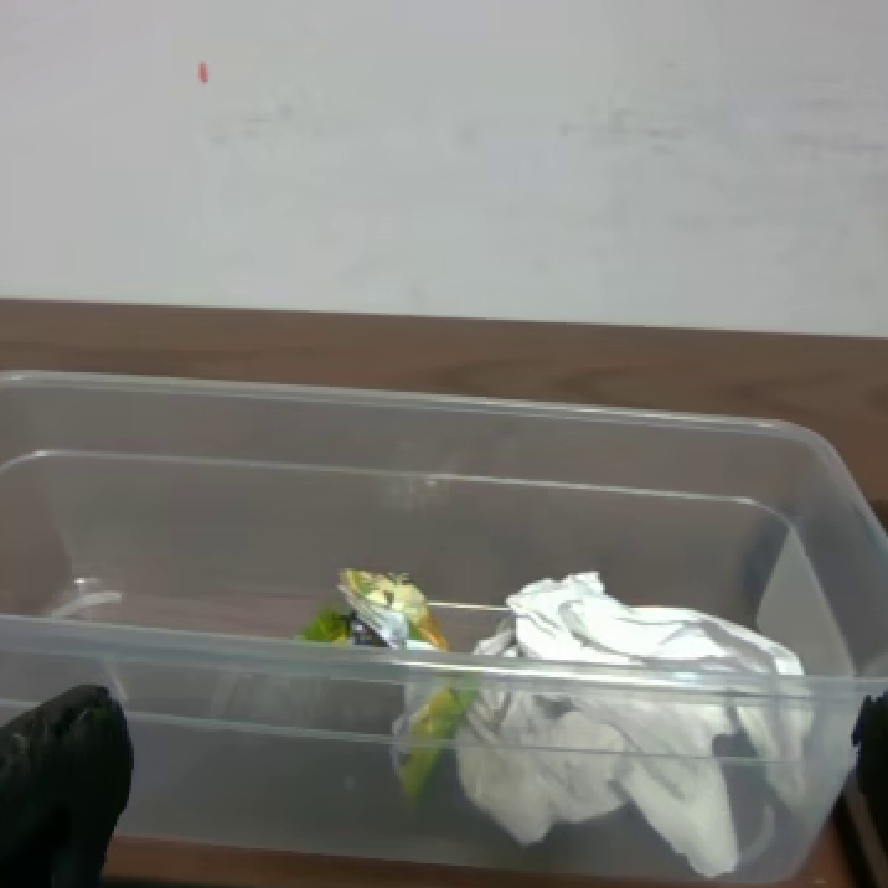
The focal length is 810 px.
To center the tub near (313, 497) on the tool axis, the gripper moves 7 centimetres left and 9 centimetres down.
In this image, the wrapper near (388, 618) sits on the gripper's left.
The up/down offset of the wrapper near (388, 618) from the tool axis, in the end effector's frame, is 10 centimetres down.
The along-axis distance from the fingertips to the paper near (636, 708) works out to 8 centimetres.
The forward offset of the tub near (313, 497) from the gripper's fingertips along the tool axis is 21 centimetres.
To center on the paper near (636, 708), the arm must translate right.
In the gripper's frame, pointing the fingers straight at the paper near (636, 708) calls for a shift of 4 centimetres right and 7 centimetres down.
